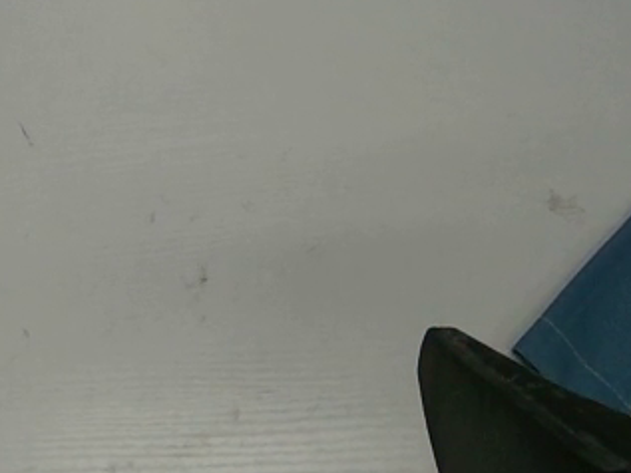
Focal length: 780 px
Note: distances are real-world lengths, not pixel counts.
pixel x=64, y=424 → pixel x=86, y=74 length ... 20.1 cm
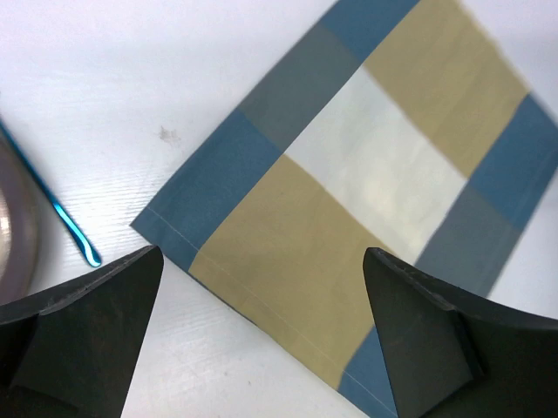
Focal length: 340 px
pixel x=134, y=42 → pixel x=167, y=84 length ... 4.7 cm
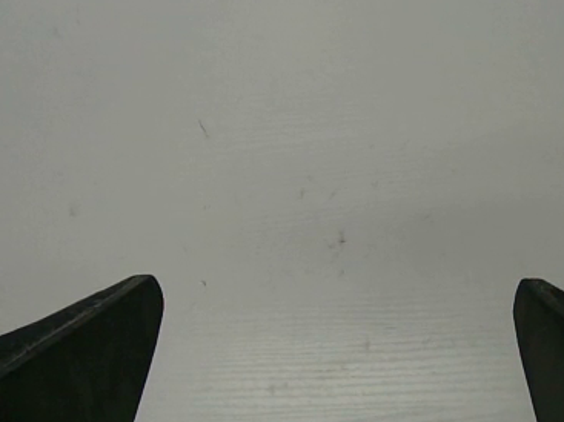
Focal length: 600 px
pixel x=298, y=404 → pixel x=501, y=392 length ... 12.5 cm
